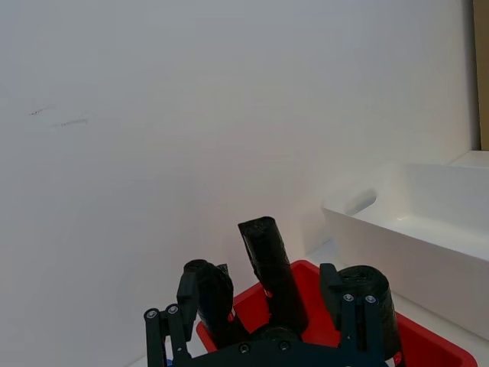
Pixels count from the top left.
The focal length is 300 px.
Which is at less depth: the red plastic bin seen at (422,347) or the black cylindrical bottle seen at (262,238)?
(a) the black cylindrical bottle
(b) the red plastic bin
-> b
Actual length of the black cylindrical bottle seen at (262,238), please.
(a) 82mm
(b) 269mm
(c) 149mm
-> c
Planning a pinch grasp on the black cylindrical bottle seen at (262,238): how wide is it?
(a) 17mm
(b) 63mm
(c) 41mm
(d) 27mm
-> c
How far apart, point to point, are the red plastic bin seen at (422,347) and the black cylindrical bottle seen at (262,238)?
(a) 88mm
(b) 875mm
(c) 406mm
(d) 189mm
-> d
